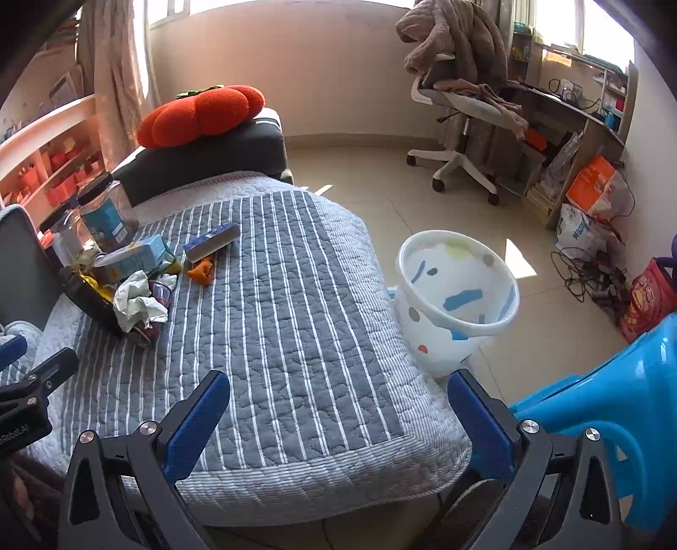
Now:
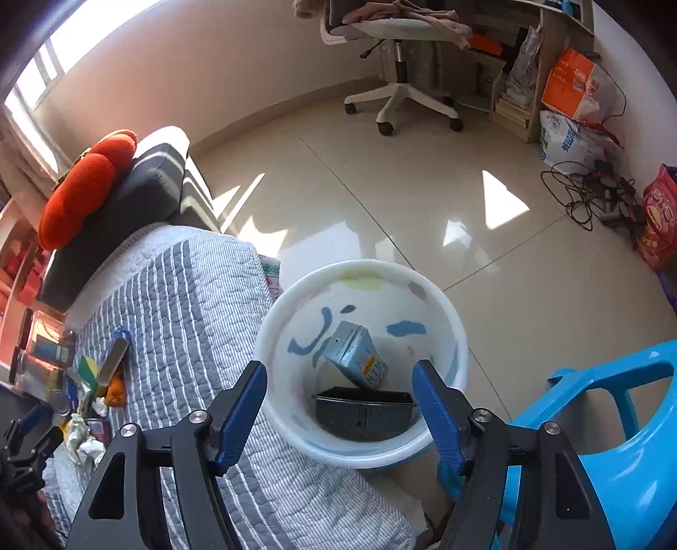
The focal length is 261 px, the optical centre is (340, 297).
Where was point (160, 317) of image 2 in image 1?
[277, 230]
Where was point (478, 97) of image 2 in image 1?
[515, 182]
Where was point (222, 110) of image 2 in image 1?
[303, 120]
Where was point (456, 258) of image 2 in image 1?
hidden
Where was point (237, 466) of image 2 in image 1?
[355, 340]
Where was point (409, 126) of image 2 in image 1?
[456, 189]
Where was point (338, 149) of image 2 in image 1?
[398, 188]
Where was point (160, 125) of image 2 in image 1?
hidden
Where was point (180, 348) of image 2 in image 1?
[303, 253]
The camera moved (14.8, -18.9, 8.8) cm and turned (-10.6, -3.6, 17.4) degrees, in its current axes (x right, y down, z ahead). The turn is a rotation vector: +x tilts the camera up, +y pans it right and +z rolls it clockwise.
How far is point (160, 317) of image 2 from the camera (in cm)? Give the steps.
In image 1: (277, 230)
Lens distortion: too large to triangulate
Depth ~ 32.4 cm
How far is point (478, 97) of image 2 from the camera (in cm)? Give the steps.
In image 1: (515, 182)
Lens distortion: too large to triangulate
Depth ~ 101.3 cm
